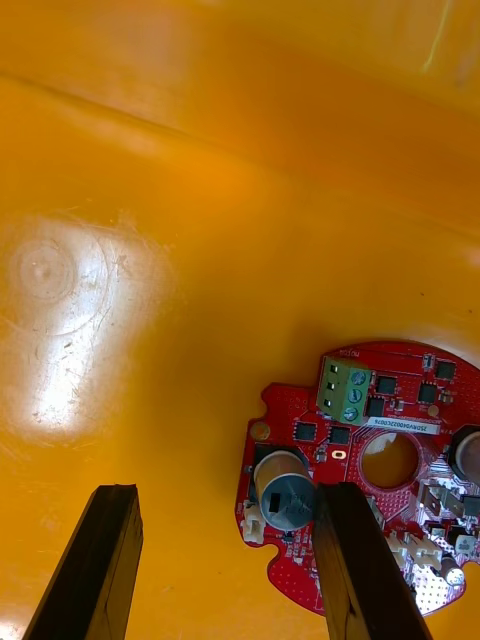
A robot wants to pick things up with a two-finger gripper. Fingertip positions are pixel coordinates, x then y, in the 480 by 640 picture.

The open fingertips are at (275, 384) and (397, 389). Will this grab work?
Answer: Yes

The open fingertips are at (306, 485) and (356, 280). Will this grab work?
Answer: No

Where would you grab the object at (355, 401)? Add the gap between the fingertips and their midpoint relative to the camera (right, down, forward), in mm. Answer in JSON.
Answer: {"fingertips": [[284, 382], [389, 388]], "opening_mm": 31, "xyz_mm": [31, 22, 114]}

